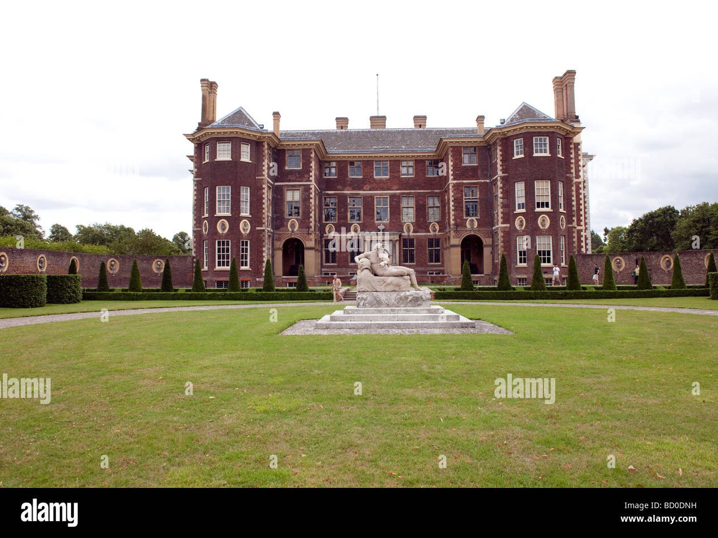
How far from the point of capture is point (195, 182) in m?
38.7

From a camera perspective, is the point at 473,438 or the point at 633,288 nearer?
the point at 473,438

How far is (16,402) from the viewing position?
229 inches

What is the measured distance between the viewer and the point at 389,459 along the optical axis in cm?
397

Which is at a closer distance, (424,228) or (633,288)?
(633,288)

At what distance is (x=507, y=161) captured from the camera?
3604cm

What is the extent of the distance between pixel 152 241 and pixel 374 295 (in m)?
53.7

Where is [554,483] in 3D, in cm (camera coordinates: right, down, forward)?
(172, 189, 355)

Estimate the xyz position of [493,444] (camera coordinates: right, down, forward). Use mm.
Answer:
(1422, 1866, 4282)

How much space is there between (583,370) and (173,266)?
126ft

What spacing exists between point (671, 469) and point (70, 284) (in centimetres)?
2848

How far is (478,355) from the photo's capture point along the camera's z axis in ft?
27.8

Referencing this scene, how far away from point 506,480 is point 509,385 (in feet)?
9.35

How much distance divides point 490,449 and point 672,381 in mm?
4346

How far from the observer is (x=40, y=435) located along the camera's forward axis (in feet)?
15.1

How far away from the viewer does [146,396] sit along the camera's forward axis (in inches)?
235

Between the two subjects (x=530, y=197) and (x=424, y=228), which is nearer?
(x=530, y=197)

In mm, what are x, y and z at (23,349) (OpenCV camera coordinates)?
(-7858, 1895, 9464)

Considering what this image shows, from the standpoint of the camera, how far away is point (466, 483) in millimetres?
3550

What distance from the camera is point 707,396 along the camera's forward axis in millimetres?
5796
